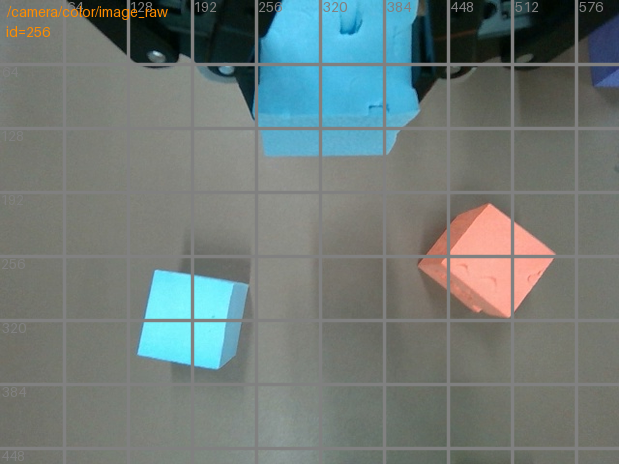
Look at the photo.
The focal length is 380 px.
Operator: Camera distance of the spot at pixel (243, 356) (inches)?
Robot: about 12.6 inches
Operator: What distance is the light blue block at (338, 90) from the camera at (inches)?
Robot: about 5.1 inches
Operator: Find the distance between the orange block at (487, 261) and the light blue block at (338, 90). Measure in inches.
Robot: about 7.7 inches
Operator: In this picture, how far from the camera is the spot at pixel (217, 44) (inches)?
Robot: about 4.0 inches
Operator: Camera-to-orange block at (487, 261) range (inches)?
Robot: about 10.5 inches
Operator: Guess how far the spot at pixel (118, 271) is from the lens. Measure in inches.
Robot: about 13.1 inches
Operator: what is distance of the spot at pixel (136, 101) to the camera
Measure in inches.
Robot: about 14.0 inches
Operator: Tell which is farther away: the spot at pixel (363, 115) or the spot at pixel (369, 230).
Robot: the spot at pixel (369, 230)
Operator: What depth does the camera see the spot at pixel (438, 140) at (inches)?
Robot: about 13.6 inches
